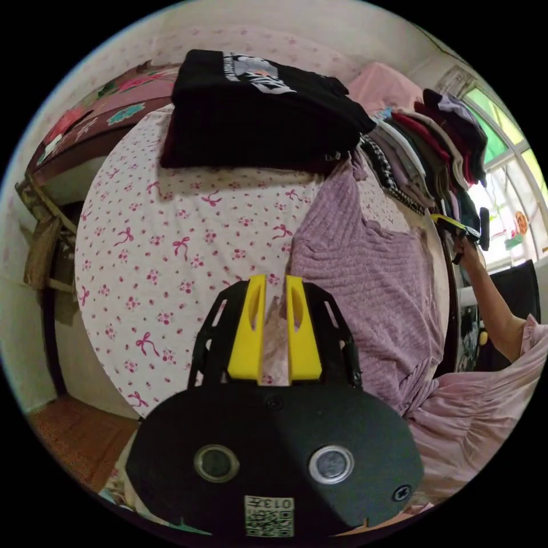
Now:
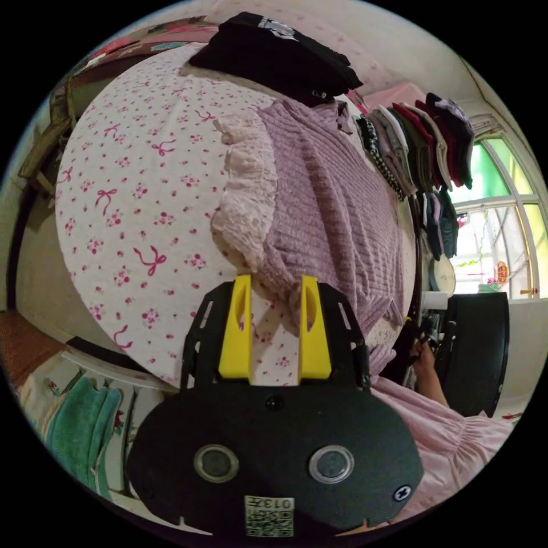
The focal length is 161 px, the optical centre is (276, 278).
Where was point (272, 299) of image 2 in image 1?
hidden
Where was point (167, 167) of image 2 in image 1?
hidden
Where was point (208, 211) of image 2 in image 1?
hidden
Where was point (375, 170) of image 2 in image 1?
[396, 206]
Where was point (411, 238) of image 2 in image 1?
[438, 248]
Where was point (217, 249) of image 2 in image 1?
hidden
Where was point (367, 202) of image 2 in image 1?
[403, 269]
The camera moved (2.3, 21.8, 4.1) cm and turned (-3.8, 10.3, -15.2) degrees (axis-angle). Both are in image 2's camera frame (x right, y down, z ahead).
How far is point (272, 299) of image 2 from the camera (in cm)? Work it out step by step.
Match in image 1: hidden, so can't triangulate
Estimated depth ≈ 19.8 cm
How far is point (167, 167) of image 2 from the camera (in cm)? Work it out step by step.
Match in image 1: hidden, so can't triangulate
Estimated depth ≈ 13.2 cm
